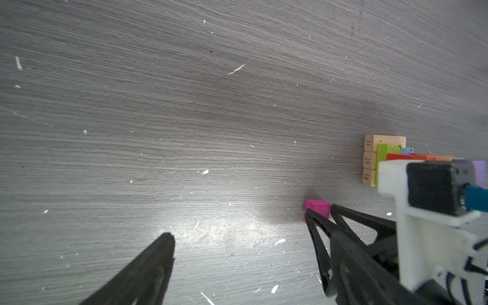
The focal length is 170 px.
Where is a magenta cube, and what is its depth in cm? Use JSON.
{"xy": [319, 206], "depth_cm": 22.5}
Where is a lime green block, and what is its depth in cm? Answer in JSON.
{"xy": [385, 148], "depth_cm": 24.8}
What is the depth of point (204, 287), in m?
0.20
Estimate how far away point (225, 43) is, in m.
0.19
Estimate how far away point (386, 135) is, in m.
0.26
